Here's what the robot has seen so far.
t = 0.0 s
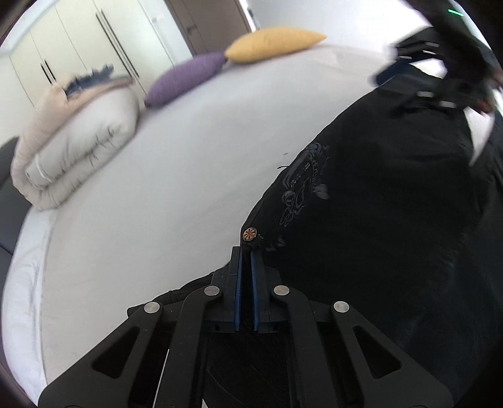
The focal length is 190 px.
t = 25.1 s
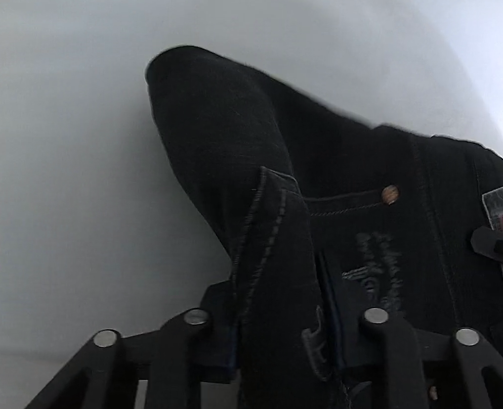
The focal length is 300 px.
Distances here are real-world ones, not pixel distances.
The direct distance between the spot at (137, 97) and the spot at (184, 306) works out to 0.13 metres.
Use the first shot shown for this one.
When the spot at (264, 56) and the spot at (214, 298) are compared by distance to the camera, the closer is the spot at (214, 298).
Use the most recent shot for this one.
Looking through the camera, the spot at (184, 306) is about 0.15 metres away.
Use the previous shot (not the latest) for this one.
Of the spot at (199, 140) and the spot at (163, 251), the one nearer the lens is the spot at (163, 251).
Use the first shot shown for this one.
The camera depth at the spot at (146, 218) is 0.30 metres.
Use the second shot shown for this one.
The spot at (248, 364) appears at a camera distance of 0.08 metres.
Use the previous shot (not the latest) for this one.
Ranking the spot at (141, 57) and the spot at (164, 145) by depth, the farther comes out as the spot at (141, 57).
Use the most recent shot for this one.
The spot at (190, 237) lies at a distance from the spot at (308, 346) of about 0.10 metres.
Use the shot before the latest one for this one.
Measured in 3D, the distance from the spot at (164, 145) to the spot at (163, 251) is 0.31 metres.
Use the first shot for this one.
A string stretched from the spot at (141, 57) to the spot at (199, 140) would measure 2.30 metres.
